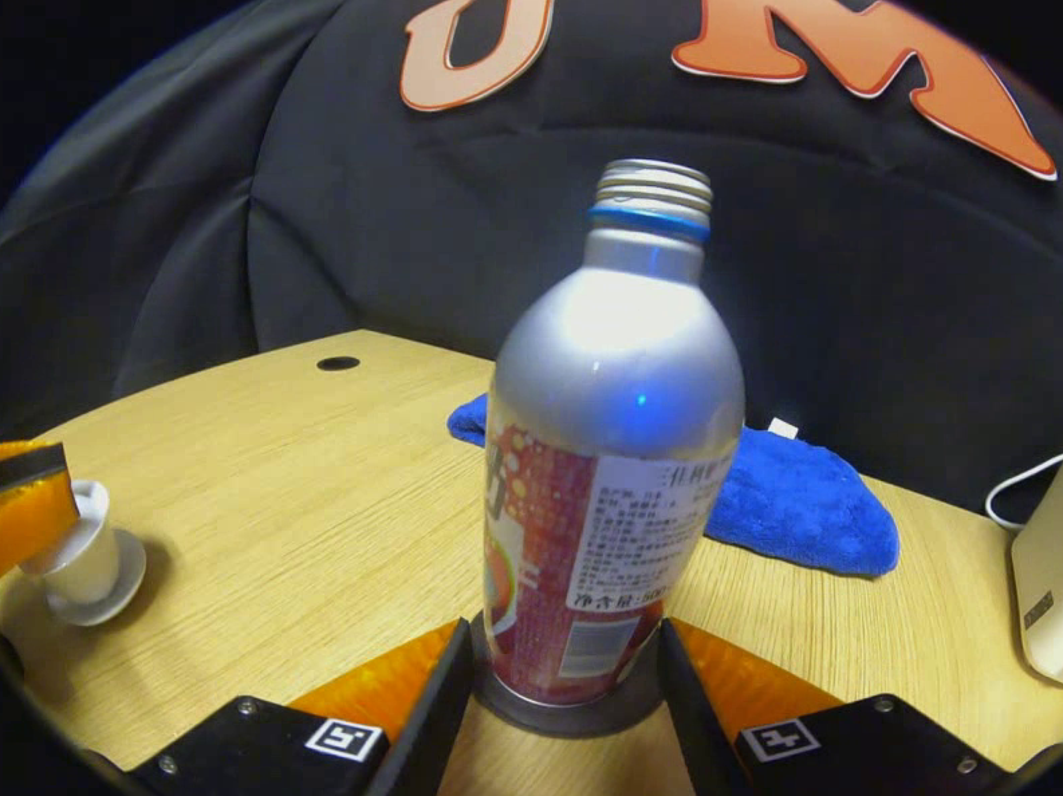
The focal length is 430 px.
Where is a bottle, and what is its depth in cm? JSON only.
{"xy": [617, 389], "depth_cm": 7.4}
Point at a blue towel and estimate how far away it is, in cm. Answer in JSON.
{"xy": [802, 512], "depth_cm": 24.1}
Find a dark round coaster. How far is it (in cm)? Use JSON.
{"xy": [605, 717], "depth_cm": 12.9}
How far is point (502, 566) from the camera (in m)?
0.101
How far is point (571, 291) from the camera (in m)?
0.083
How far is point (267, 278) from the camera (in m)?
0.482
